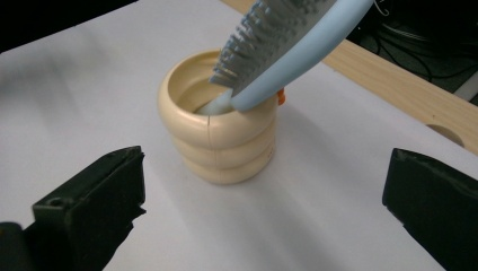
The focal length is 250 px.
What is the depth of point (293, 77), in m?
0.12
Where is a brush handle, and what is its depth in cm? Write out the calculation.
Pixel: (329, 32)
Opposite edges: (295, 45), (314, 65)
Size in pixels = √((314 - 295)² + (65 - 45)²) = 28 px
True size ≈ 1.2 cm
Depth = focal length · true size / size in pixels = 250 · 1.2 / 28 = 10.7 cm
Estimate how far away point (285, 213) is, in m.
0.23
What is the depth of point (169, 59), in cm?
37.8
